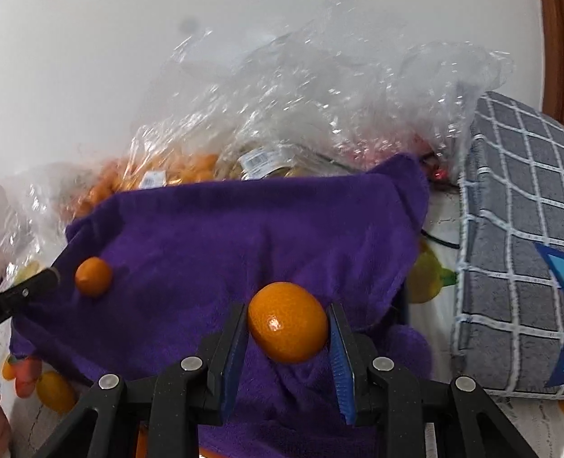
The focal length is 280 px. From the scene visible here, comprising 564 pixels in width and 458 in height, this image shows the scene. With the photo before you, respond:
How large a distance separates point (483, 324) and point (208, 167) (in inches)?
12.72

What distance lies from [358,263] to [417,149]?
12.9 centimetres

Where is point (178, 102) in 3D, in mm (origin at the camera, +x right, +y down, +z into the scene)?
(-145, -179, 345)

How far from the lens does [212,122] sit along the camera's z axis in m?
0.344

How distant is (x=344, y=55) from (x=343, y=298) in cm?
19.6

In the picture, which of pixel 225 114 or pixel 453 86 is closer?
pixel 453 86

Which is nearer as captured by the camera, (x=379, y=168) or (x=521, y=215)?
(x=521, y=215)

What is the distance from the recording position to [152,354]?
0.554 ft

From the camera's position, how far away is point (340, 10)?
0.546ft

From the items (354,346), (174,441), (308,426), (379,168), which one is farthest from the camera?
(379,168)

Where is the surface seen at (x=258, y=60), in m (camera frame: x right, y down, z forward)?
(-0.032, -0.224, 0.321)

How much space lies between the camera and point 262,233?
0.244 meters

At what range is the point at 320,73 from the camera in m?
0.273

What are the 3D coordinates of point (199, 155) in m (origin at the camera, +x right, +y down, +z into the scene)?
(-0.108, -0.096, 0.344)

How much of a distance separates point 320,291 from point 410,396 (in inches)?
4.95

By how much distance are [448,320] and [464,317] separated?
2.4 centimetres

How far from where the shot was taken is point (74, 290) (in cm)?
23.4

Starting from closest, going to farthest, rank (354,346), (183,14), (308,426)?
(354,346)
(308,426)
(183,14)

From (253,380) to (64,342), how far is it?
0.607ft

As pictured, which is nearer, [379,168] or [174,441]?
[174,441]

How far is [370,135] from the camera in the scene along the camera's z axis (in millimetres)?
259

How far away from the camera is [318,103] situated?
11.41 inches

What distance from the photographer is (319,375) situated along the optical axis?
0.450 ft
